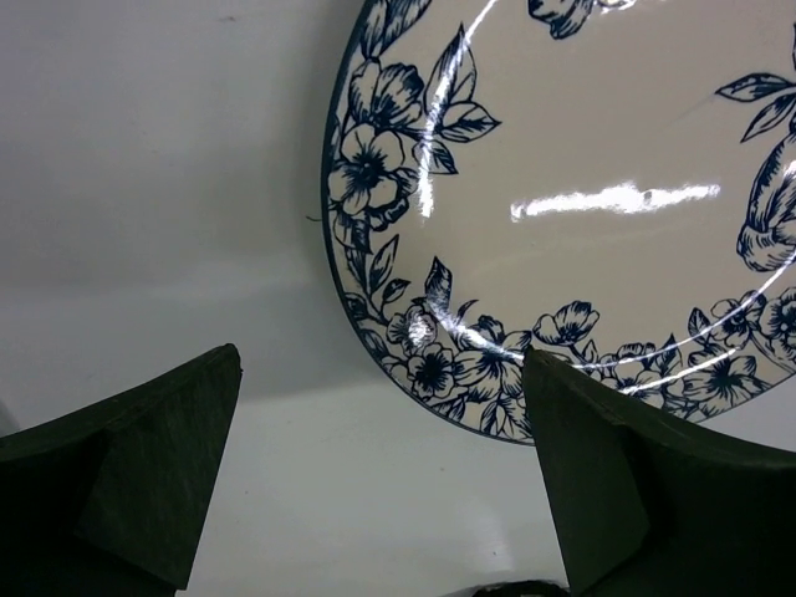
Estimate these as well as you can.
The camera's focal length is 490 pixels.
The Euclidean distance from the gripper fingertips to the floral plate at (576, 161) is 3.7 inches.
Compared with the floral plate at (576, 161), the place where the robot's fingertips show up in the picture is lower.
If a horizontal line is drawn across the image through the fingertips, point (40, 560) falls below it.
